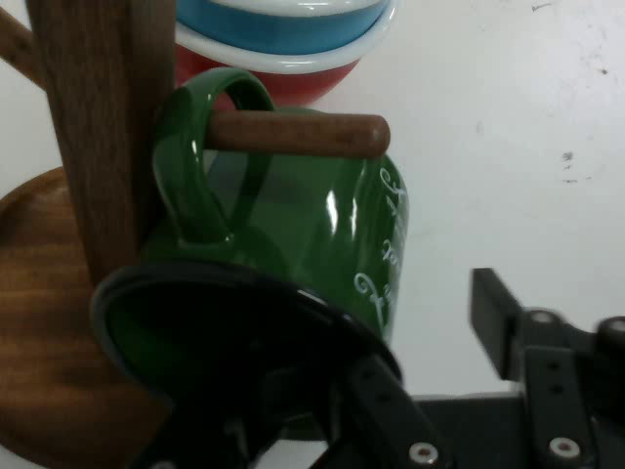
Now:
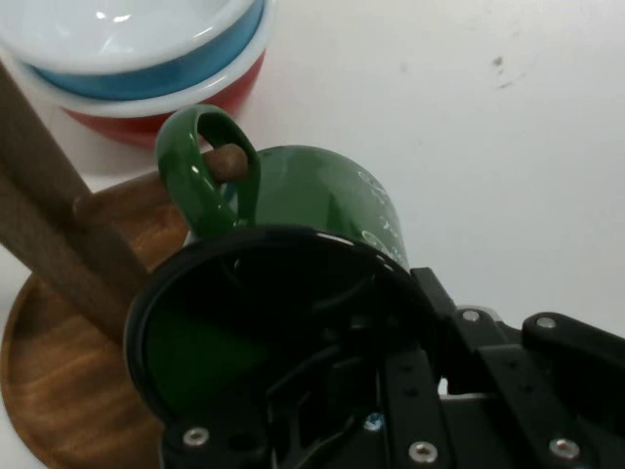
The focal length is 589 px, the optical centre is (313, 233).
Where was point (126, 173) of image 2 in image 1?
hidden
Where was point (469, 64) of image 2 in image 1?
[540, 149]
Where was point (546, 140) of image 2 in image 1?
[596, 249]
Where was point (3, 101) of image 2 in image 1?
out of view
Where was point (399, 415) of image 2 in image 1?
on the gripper
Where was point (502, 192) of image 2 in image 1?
[543, 284]
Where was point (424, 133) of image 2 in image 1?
[481, 197]
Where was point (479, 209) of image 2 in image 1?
[518, 293]
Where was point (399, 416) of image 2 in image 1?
on the gripper
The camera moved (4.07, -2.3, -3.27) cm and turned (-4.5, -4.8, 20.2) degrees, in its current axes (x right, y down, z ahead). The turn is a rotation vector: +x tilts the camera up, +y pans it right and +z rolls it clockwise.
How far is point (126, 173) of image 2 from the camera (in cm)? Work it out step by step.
In image 1: hidden, so can't triangulate
Depth by eye ≈ 36.2 cm
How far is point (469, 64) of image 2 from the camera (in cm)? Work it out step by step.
In image 1: (540, 149)
Lens distortion: small
With the camera's turn undone = (540, 149) rotated by (4.5, 4.8, -20.2) degrees = (549, 12)
Disparity in x = 549 − 469 = 80 px
Pixels from centre = 549 − 313 = 236 px
Depth = (focal length × move right − pixels from centre × move ahead) / disparity = (589 × 4.07 − 236 × (-3.27)) / 80 = (2397.23 − (-771.72)) / 80 = 3168.95 / 80 = 39.6 cm
